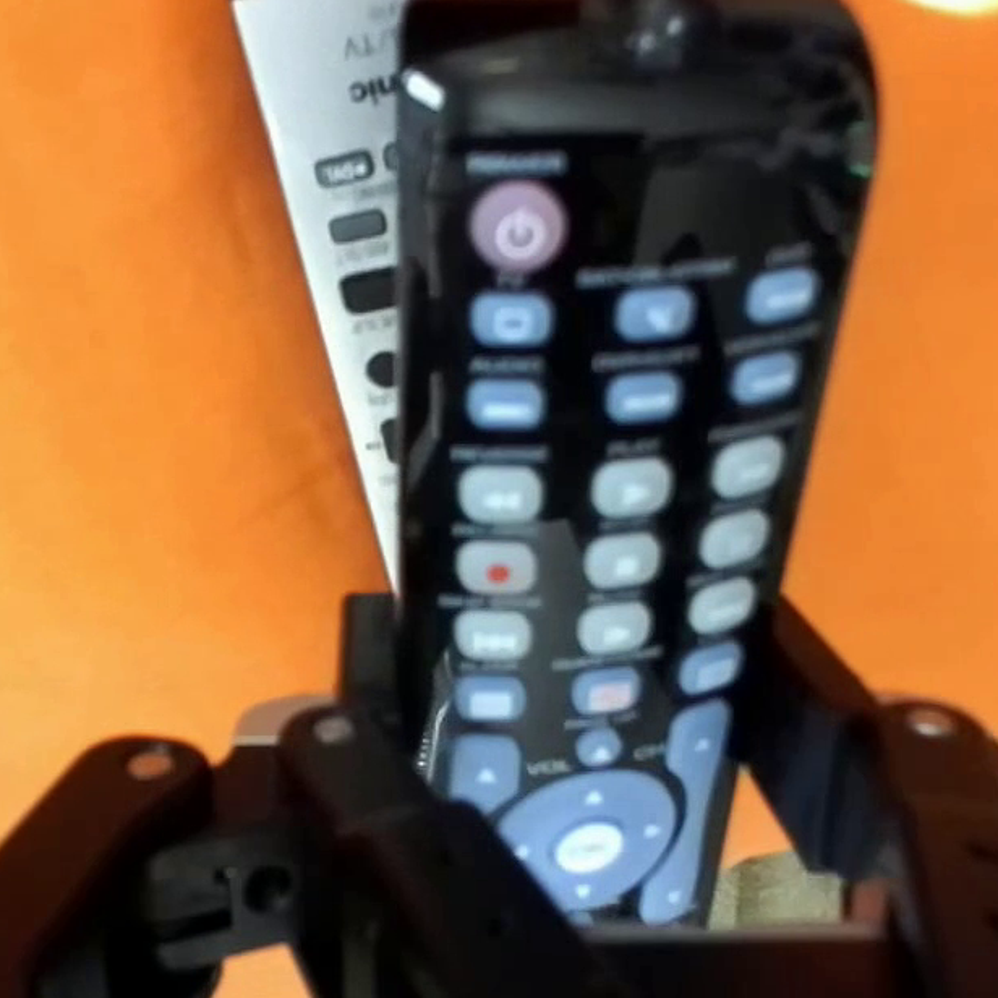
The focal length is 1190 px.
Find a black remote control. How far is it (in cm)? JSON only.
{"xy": [637, 115], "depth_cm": 11.2}
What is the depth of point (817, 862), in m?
0.14
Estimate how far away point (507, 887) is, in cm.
9.2
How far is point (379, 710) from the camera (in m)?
0.14
